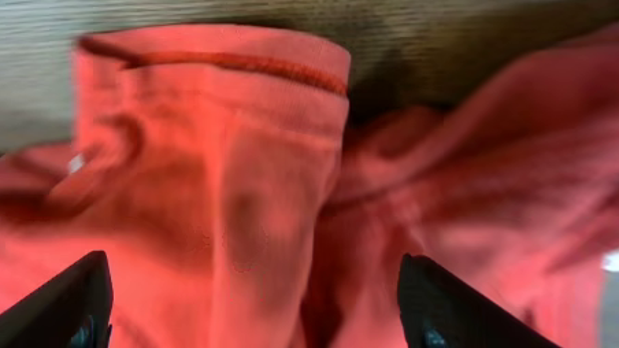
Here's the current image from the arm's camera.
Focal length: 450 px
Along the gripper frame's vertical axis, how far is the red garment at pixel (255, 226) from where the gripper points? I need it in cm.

down 2

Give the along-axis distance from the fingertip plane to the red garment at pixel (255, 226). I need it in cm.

4

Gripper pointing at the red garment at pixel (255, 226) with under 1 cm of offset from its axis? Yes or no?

no

